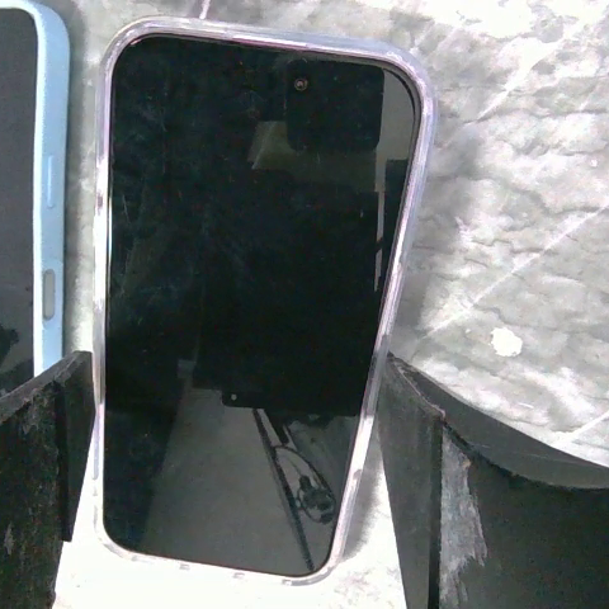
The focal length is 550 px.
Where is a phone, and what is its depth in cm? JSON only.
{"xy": [268, 126], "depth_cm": 12.3}
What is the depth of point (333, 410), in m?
0.145
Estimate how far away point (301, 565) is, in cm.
16.4
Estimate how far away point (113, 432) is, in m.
0.153
